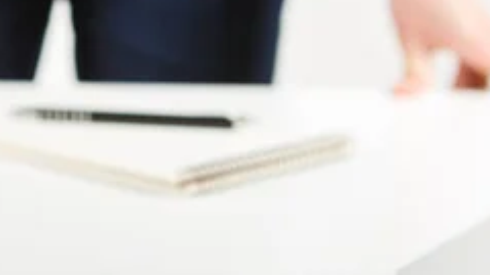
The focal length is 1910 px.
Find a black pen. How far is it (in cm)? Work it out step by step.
Position in the image: (127, 117)
Edge pixels: (17, 113), (235, 123)
Apparent size = √((235 − 17)² + (123 − 113)²) = 218 px
Physical size ≈ 12.9 cm
Distance from the camera = focal length × physical size / apparent size = 1910 × 12.9 / 218 = 113.0 cm
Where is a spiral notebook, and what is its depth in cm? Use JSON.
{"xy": [143, 149], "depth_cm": 102.6}
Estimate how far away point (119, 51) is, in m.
1.641
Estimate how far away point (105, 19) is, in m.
1.636
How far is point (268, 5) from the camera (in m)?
1.666
